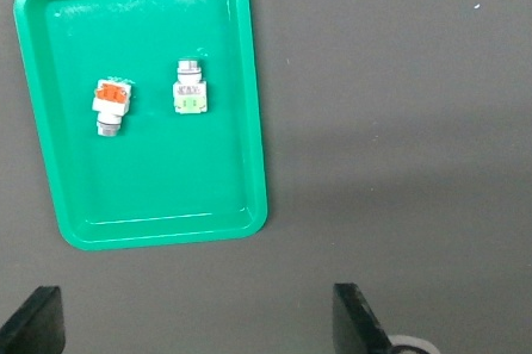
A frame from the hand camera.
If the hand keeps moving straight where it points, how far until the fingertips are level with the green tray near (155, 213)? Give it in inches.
17.1 in.
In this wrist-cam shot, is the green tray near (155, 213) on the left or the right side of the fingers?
Left.
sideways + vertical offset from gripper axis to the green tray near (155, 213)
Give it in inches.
Left 3.4 in, down 2.8 in.
